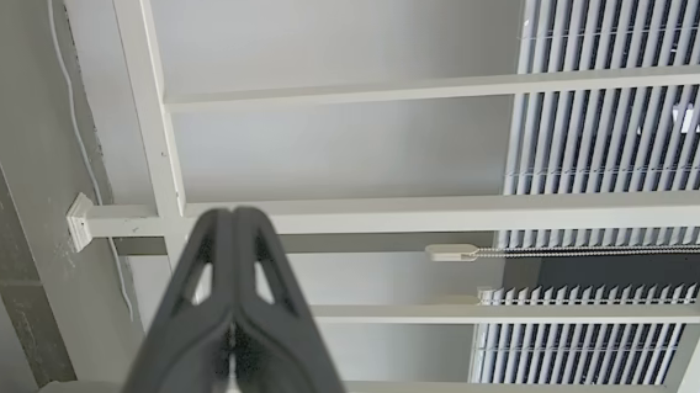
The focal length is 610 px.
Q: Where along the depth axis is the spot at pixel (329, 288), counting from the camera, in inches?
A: Roughly 48.9in from the viewpoint.
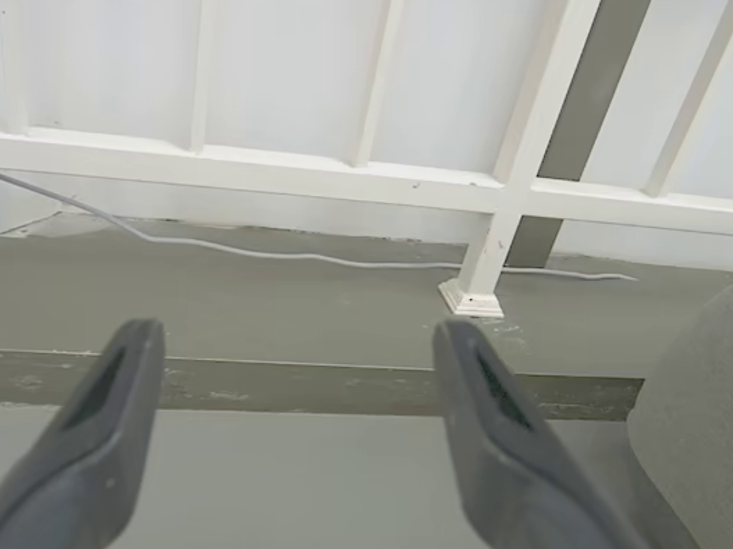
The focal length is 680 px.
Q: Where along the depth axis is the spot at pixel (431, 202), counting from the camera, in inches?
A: Roughly 33.2in from the viewpoint.
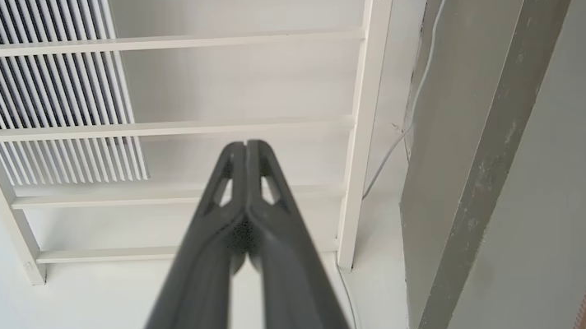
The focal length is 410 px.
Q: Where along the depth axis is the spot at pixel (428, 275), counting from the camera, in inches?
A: Roughly 40.2in from the viewpoint.
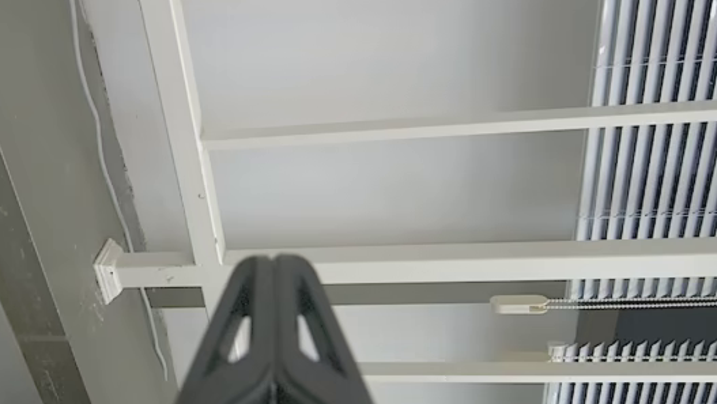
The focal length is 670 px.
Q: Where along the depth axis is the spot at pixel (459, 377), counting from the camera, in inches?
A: Roughly 39.6in from the viewpoint.
